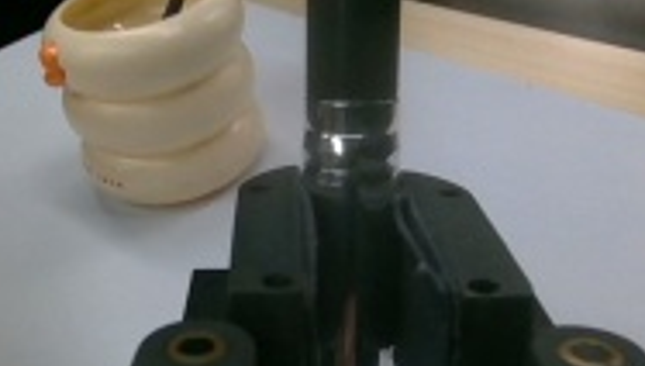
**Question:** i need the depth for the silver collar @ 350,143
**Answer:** 8.2 cm

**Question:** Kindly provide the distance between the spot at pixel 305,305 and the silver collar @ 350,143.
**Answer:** 2.0 cm

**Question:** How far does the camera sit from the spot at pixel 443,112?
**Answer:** 42.8 cm

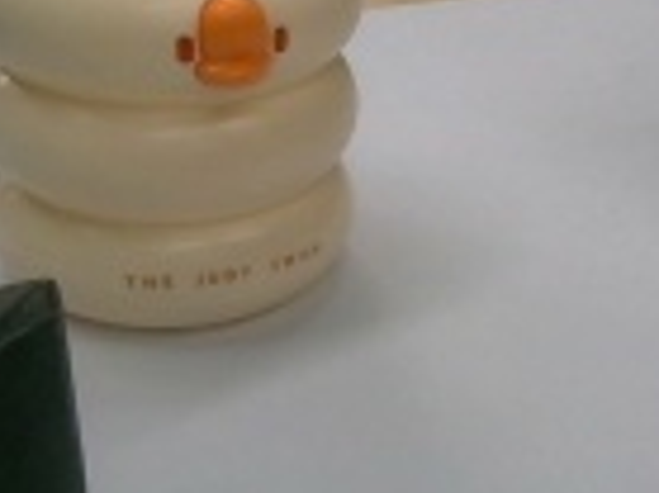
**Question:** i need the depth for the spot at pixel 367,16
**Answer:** 51.3 cm

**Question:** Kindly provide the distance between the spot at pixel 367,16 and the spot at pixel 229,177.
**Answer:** 27.7 cm

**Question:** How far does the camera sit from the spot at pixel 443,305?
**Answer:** 29.7 cm

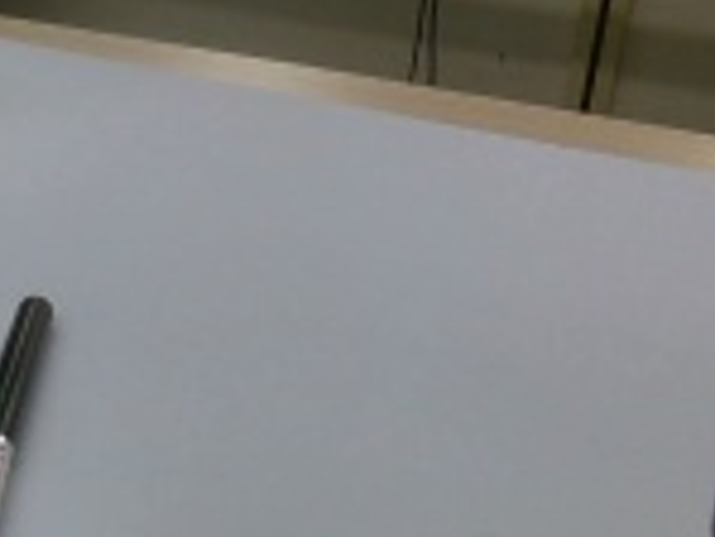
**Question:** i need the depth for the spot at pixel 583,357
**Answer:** 33.4 cm

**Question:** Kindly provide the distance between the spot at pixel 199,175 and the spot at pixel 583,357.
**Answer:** 17.5 cm

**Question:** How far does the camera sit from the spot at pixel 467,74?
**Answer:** 161.7 cm

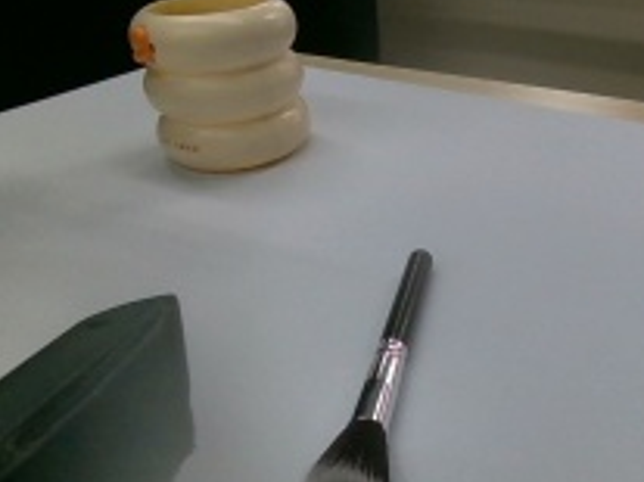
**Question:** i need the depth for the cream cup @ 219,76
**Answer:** 43.0 cm

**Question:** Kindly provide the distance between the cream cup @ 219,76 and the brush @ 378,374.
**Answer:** 24.6 cm

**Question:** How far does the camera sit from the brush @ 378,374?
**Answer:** 25.1 cm

